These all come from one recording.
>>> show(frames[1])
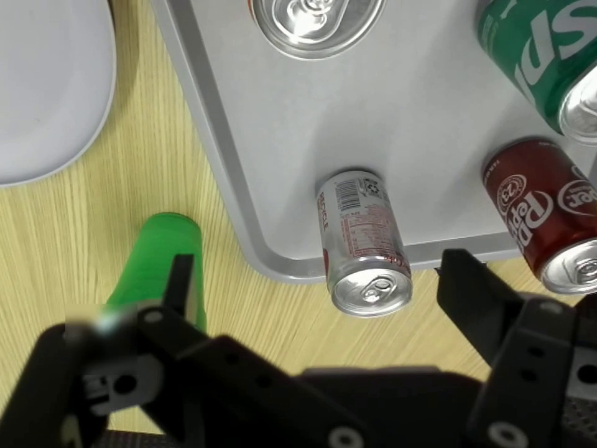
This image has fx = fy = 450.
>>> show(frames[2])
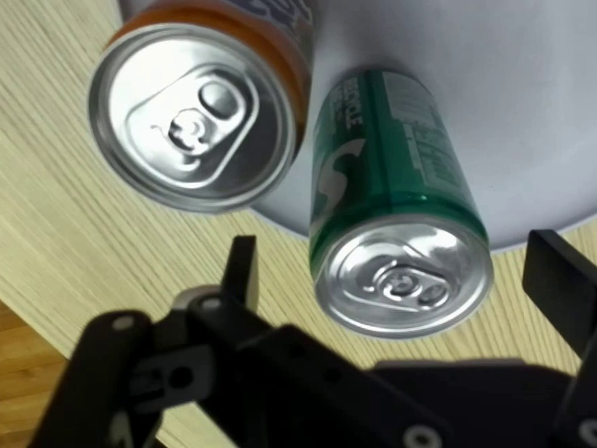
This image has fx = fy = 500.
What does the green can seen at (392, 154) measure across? 5.1 cm.
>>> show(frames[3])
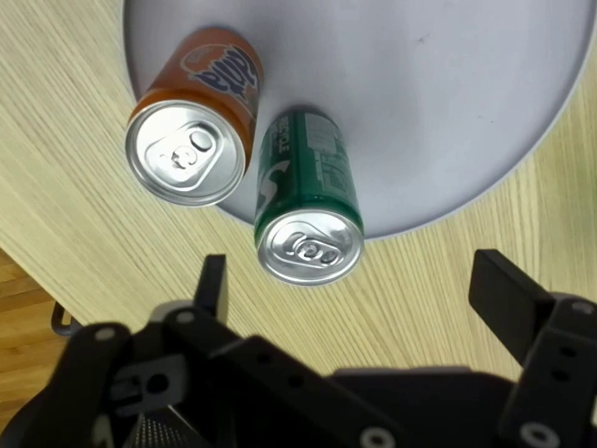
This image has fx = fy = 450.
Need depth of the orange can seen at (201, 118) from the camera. 19.0 cm.
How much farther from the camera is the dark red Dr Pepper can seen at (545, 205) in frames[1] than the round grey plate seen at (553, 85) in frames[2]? 7.3 cm.
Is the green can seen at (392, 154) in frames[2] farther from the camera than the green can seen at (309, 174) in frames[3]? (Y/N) N.
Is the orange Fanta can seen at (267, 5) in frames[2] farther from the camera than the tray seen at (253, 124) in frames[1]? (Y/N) N.
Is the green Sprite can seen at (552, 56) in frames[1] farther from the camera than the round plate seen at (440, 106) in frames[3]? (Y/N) N.
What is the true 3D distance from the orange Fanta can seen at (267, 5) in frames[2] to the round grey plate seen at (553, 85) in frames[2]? 14.8 cm.
